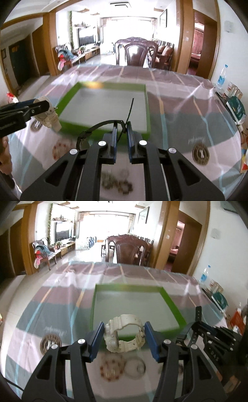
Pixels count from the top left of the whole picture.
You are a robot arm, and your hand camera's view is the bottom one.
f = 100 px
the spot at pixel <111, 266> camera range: 64.2 centimeters
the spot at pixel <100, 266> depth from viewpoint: 63.2 centimeters
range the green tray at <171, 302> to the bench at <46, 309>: 48.7 centimeters
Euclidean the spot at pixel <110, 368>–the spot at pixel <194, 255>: 317.5 centimeters
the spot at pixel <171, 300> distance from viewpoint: 32.9 centimeters
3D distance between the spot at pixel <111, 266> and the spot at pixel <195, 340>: 63.6 centimeters
